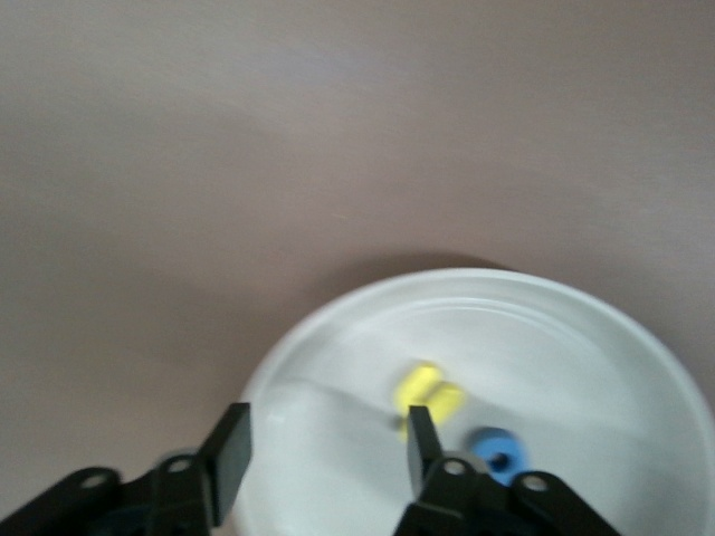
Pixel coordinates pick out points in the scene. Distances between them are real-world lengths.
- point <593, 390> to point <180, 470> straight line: 0.164 meters
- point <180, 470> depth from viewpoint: 0.111 meters
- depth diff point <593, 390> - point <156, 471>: 0.073 meters
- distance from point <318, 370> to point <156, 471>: 0.089 meters
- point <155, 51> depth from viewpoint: 0.186 meters
